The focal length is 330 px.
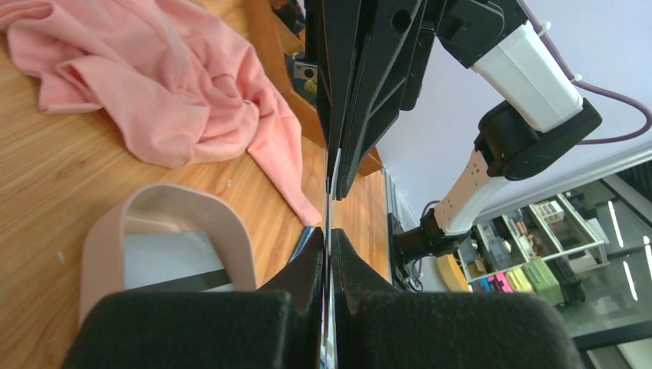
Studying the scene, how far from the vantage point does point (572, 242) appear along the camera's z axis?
4.18m

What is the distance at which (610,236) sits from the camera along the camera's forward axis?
4.15 meters

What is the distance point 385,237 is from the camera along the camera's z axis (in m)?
0.70

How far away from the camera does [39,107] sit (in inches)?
7.93

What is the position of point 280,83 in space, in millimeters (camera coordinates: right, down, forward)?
(-72, -146, 462)

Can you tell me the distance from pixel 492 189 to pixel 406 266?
26.8 cm

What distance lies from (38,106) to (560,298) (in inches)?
193.75

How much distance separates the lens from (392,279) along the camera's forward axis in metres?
0.63

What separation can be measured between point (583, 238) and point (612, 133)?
4.17 meters

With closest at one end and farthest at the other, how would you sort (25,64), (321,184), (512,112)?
(25,64)
(512,112)
(321,184)

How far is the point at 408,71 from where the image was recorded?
0.603 feet

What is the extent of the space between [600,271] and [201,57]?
16.909 ft

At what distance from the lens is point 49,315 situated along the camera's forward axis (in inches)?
6.52

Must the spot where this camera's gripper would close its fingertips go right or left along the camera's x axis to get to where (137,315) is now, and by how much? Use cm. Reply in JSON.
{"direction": "left", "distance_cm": 1.8}

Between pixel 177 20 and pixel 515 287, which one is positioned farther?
pixel 515 287

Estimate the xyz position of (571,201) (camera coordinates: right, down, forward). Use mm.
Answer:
(3343, 192, 4579)

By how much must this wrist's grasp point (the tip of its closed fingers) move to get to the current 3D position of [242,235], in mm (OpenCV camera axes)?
(-68, 18, 105)

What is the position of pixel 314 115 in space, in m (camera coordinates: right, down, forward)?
(-0.027, -0.110, 0.506)

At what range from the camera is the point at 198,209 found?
0.795 feet

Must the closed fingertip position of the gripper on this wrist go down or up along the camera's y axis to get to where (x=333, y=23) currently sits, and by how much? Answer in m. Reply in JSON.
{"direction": "up", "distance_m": 0.091}

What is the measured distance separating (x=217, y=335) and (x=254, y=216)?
12.70 inches

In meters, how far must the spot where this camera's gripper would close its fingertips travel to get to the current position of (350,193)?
0.48

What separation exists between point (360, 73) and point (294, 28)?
0.47 metres

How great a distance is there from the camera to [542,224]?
4318 millimetres

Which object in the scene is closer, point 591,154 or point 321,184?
point 321,184

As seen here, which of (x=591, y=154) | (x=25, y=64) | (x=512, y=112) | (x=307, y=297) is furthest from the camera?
(x=591, y=154)
